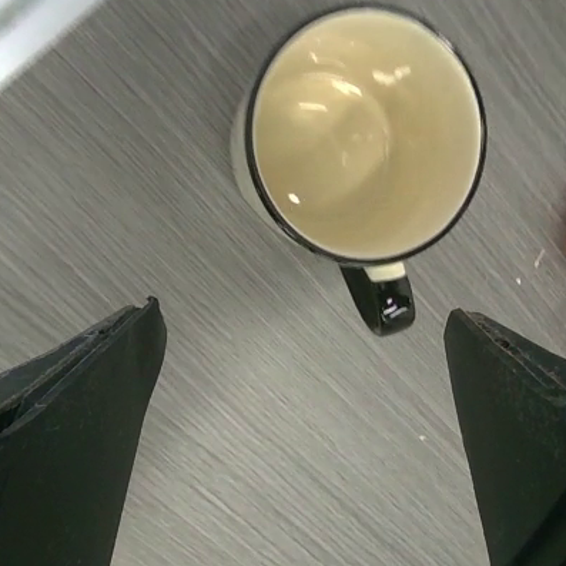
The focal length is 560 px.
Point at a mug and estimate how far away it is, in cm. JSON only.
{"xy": [358, 141], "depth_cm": 27.4}
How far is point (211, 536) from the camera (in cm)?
28.4
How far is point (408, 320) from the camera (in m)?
0.219
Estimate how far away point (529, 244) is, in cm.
30.9
